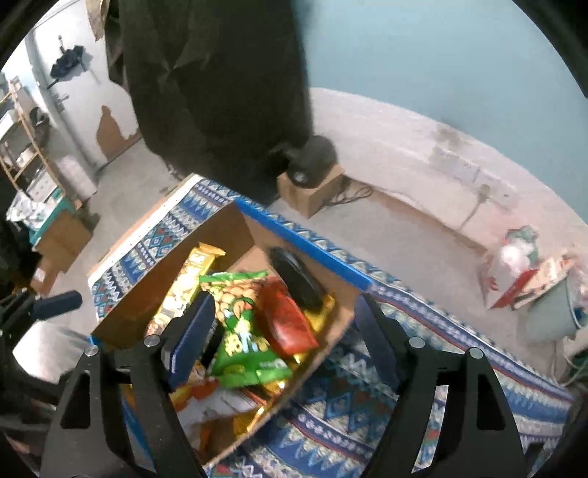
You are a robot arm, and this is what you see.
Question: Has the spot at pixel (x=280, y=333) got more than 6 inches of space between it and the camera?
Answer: yes

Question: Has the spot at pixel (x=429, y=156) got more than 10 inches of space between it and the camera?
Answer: yes

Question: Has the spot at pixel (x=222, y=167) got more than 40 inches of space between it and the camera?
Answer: no

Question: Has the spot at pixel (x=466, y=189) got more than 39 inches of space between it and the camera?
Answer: no

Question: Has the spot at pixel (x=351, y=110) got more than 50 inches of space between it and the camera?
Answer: no

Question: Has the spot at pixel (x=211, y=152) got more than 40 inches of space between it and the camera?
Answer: no

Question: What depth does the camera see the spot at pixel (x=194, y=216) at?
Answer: ~18.6 inches

